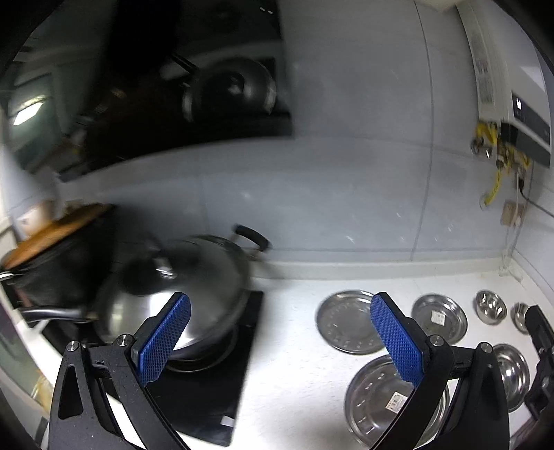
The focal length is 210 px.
measured depth of the stove seen at (208,391) ... 0.315 m
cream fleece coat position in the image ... cream fleece coat not found
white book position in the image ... not in view
point (452,183) z-depth ... 0.458 m
